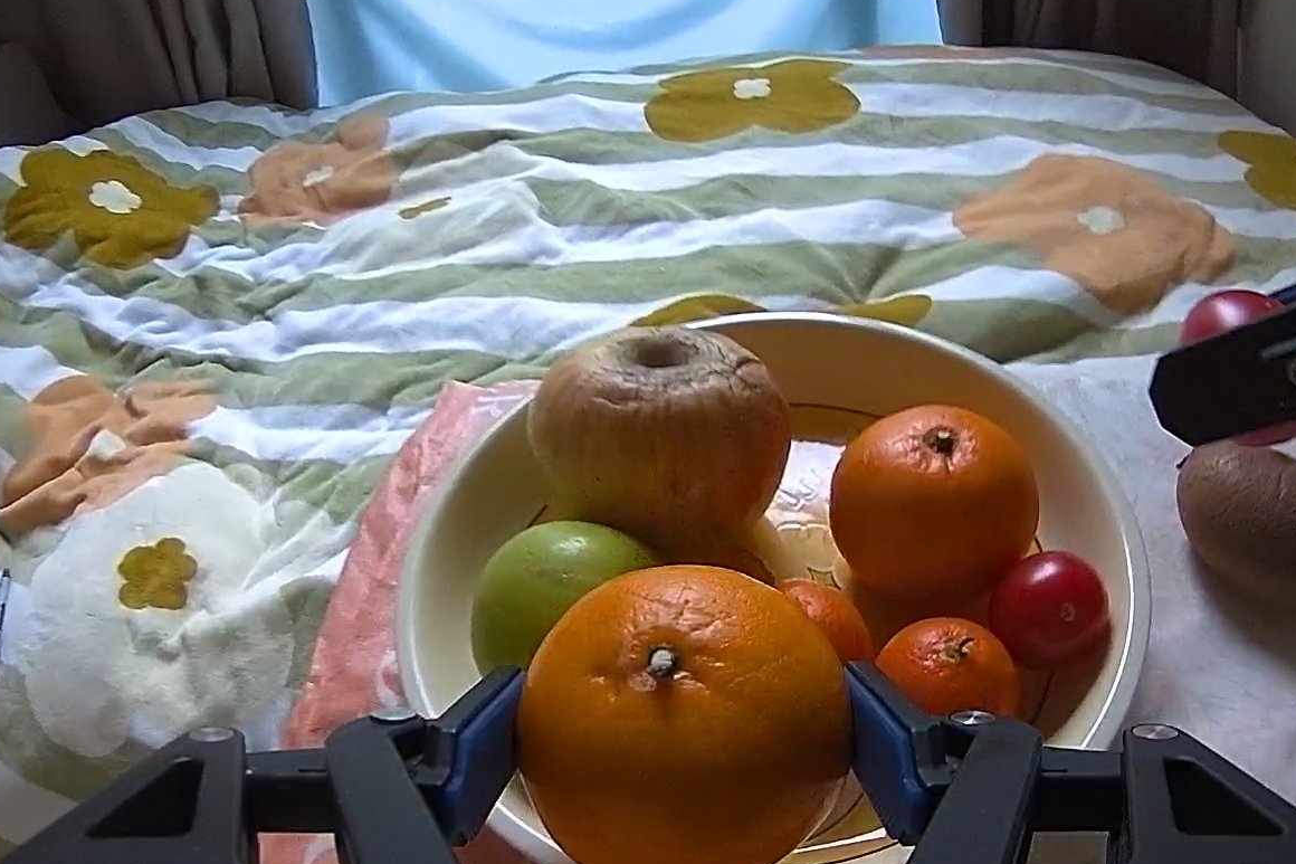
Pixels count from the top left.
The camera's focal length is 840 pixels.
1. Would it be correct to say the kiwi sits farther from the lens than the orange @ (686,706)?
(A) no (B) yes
B
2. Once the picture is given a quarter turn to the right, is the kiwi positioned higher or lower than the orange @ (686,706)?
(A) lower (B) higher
A
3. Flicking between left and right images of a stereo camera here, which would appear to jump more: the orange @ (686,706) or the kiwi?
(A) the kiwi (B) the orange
B
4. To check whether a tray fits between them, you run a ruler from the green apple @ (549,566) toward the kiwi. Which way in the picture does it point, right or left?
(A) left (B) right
B
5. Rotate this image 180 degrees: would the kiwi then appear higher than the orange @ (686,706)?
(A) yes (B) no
B
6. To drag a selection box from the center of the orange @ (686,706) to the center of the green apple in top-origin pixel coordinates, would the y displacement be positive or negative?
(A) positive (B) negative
B
